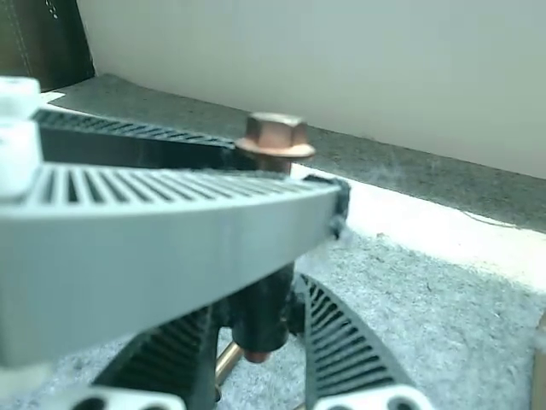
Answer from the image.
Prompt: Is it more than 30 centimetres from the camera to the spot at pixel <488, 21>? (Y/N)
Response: Y.

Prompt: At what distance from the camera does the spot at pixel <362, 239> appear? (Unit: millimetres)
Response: 324

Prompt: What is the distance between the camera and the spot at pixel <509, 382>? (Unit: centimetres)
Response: 22.0

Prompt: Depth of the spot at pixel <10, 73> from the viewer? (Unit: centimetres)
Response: 62.4

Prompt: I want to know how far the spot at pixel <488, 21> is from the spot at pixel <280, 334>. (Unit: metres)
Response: 0.380

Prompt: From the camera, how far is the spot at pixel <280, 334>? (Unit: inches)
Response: 4.4

